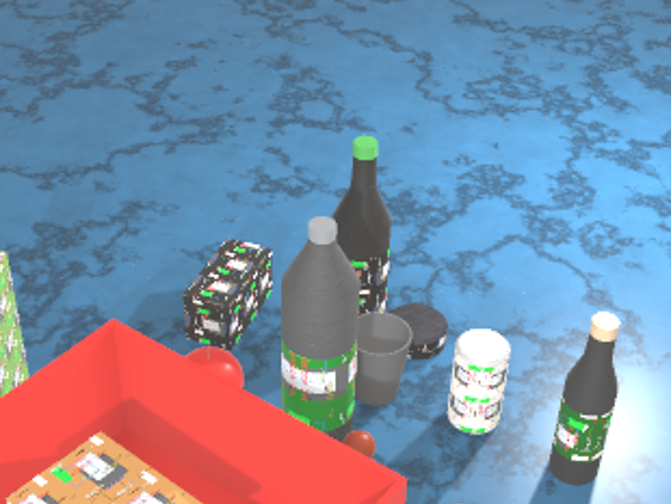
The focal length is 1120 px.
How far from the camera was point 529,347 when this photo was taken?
1.523 meters

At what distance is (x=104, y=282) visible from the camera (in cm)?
161.2

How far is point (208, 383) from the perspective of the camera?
122.2 centimetres

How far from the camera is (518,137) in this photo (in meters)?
1.971

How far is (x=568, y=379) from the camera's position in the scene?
126.4 cm

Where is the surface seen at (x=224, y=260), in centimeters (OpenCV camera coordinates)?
(-15.1, 1.2, 153.1)

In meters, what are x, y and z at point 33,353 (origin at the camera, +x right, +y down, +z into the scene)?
(-0.395, 0.133, 1.488)

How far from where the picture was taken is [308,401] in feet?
4.274

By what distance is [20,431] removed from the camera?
47.93 inches

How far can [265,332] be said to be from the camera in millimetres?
1534

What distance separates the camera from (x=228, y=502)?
129.0cm
